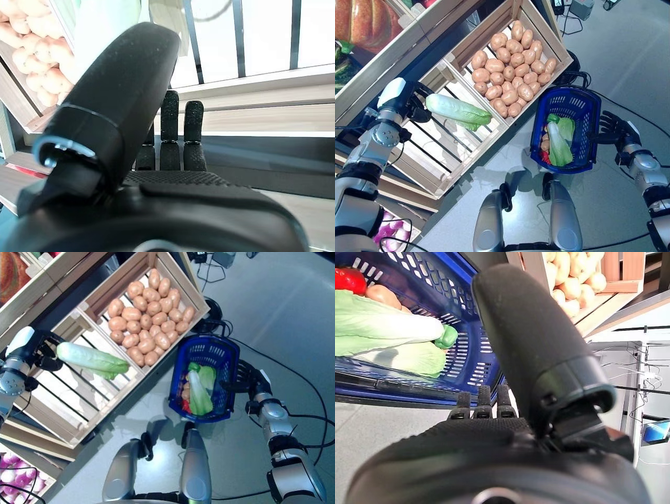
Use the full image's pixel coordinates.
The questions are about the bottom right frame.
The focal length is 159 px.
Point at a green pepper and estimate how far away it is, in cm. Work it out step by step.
Position in the image: (445, 336)
Endpoints: (441, 349), (452, 327)
Apparent size = √((452 - 441)² + (349 - 327)²) = 25 px
Physical size ≈ 8.3 cm
Depth = focal length × physical size / apparent size = 159 × 8.3 / 25 = 52.8 cm
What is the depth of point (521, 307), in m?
0.070
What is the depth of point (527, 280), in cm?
7.8
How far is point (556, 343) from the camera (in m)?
0.060
